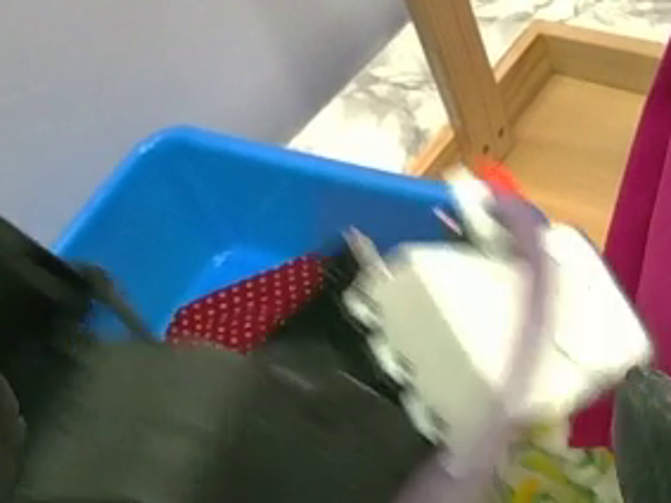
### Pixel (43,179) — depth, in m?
Approximately 0.884 metres.

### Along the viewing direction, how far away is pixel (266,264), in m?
0.886 metres from the camera.

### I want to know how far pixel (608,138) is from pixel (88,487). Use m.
Somewhere around 0.676 metres.

